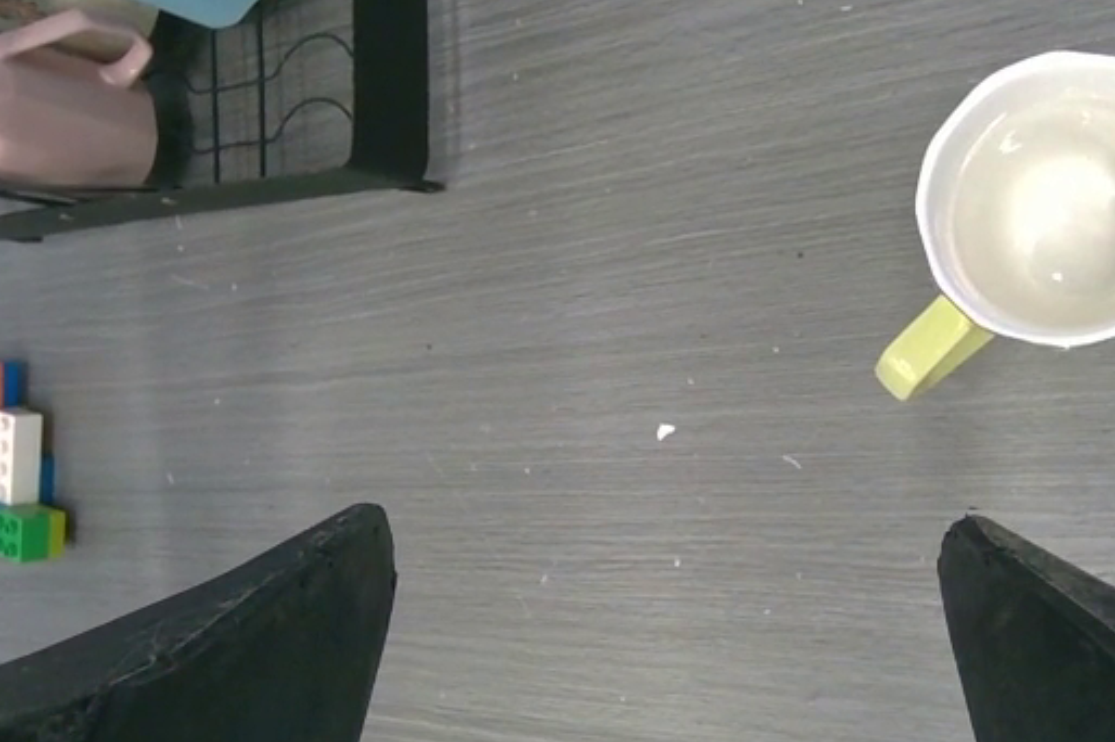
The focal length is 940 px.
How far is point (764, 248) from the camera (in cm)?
42.3
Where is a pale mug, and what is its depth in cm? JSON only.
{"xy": [20, 113], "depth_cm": 49.4}
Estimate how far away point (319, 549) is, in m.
0.120
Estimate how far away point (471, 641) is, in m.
0.508
